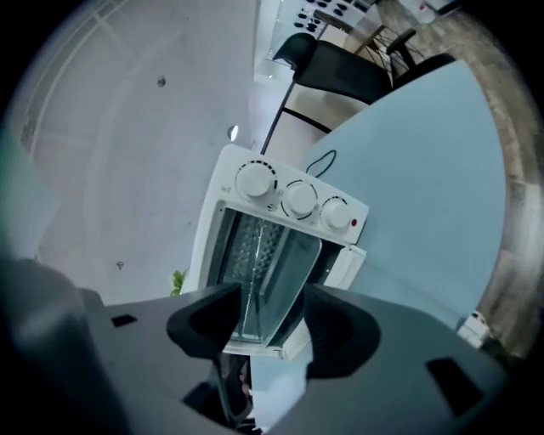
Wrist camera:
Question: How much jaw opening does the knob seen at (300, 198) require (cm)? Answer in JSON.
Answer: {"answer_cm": 4.3}

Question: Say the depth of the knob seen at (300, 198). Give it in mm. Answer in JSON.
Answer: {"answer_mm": 158}

